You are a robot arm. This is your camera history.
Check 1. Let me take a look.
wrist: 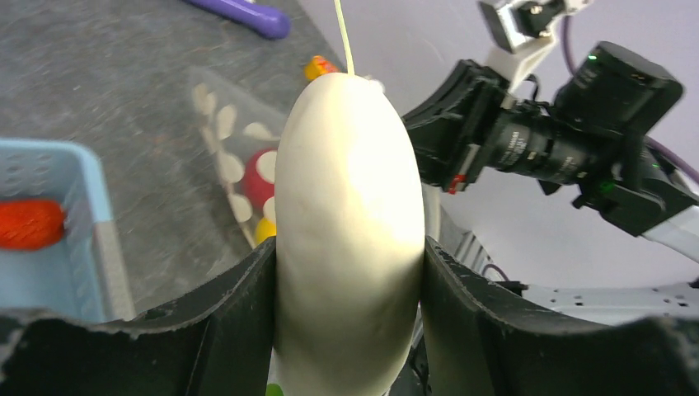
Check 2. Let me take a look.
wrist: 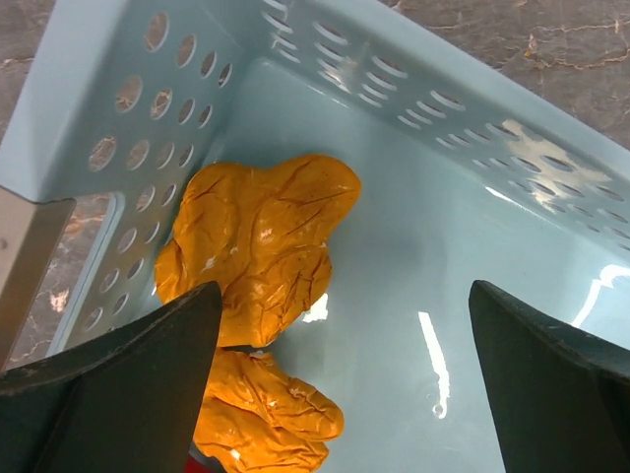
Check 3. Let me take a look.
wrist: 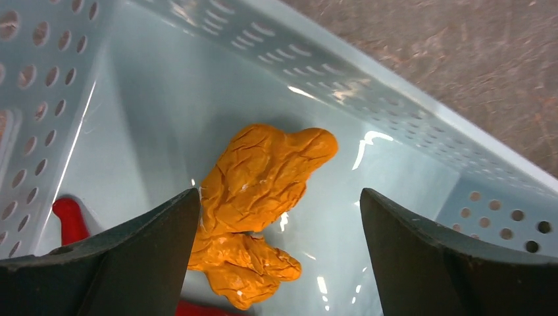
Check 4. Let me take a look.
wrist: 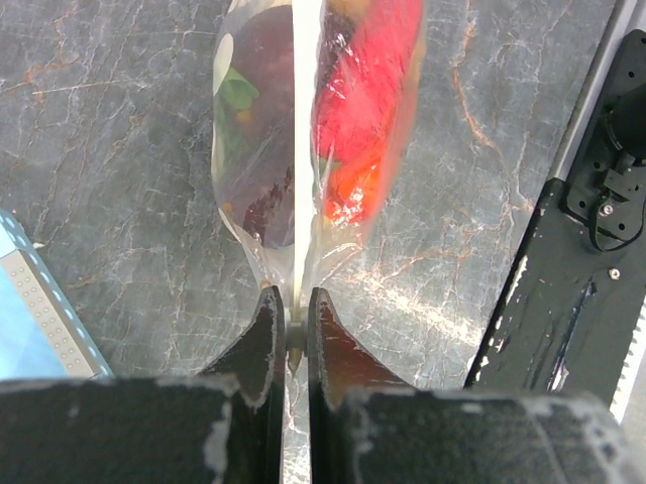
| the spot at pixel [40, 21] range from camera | 326 millimetres. |
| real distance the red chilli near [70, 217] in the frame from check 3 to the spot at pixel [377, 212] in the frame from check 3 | 158 millimetres. |
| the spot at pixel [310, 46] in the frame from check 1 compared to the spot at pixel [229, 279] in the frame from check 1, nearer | The spot at pixel [229, 279] in the frame from check 1. |
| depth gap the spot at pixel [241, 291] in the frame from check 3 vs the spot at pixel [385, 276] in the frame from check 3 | 65 millimetres. |
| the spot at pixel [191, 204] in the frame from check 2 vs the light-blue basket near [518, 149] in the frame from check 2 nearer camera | The light-blue basket near [518, 149] in the frame from check 2. |
